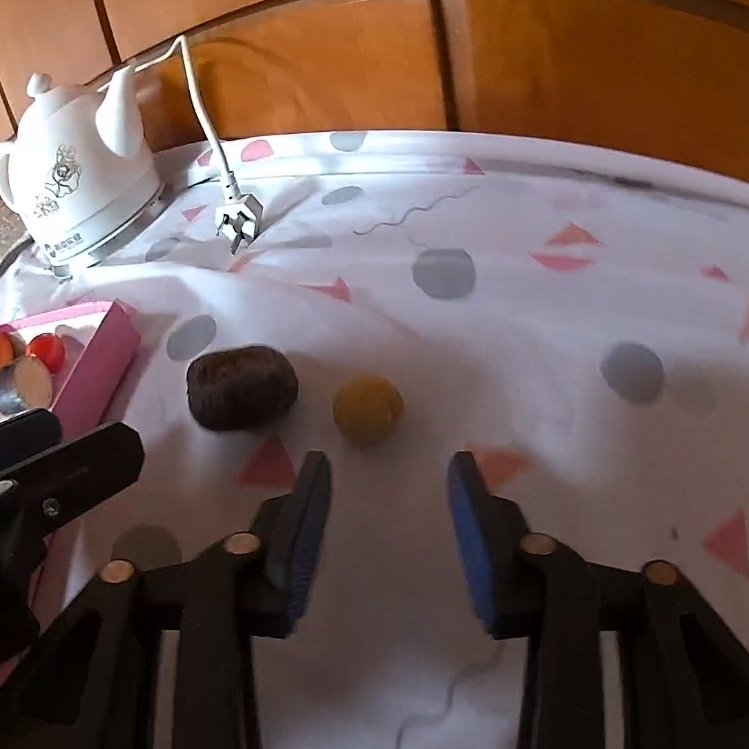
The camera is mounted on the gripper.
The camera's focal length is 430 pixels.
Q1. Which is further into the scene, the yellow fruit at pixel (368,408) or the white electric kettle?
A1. The white electric kettle.

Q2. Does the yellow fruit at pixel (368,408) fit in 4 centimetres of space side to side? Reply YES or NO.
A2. YES.

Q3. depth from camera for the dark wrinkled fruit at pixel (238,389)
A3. Approximately 14.9 centimetres.

